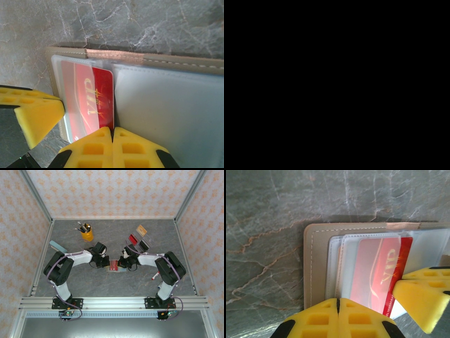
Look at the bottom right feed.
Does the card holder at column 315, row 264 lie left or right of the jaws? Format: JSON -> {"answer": "left"}
